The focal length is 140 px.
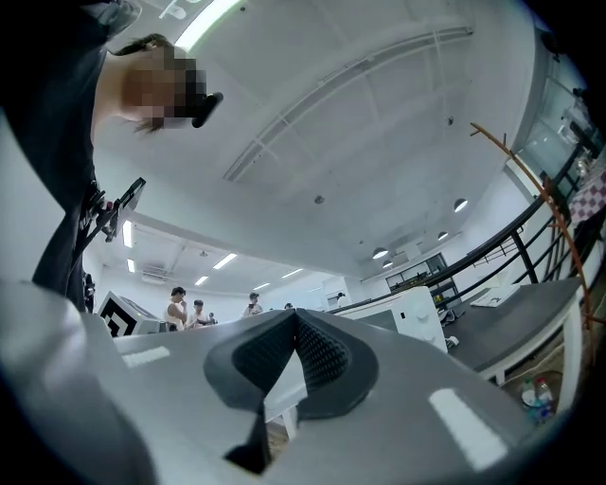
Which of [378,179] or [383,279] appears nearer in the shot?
[378,179]

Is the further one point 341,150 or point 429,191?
point 429,191

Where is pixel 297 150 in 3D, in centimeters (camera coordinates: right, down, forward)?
(-3.0, -166.8, 239.3)

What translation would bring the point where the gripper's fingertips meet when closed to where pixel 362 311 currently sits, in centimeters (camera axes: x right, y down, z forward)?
(24.6, 21.6, 38.4)

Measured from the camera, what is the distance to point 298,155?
2494 millimetres

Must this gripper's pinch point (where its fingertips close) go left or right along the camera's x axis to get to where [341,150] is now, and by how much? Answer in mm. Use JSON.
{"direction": "right", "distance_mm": 842}

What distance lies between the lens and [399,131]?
2.214 metres

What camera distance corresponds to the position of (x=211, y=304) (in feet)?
17.461

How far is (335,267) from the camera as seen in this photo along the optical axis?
4462 millimetres

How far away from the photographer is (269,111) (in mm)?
1595

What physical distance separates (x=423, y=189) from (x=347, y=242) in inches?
131.81

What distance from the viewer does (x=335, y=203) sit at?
3.784 metres

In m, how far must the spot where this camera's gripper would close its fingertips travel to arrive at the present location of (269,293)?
7.219

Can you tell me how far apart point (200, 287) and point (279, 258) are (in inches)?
195.70

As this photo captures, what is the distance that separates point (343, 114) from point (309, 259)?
3.088m

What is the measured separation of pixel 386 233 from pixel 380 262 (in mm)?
1711

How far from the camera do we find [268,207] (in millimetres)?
2999

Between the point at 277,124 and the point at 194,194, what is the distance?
1.599 m

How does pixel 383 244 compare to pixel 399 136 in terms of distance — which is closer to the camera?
pixel 399 136

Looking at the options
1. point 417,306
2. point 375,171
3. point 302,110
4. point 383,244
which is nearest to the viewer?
point 417,306

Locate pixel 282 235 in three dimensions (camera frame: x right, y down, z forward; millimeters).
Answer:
(-358, -111, 3039)

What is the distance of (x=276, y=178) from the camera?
110.92 inches

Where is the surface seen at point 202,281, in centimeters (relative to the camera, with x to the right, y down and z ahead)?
(-390.1, 165.6, 501.4)

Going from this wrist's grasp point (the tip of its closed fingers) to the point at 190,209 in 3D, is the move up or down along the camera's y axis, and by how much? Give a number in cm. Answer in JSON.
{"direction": "up", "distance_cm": 47.0}

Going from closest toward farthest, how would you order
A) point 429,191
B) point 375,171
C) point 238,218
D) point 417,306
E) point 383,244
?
point 417,306
point 238,218
point 375,171
point 429,191
point 383,244

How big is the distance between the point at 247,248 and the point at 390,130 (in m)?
3.580

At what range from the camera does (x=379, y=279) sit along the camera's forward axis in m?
6.565
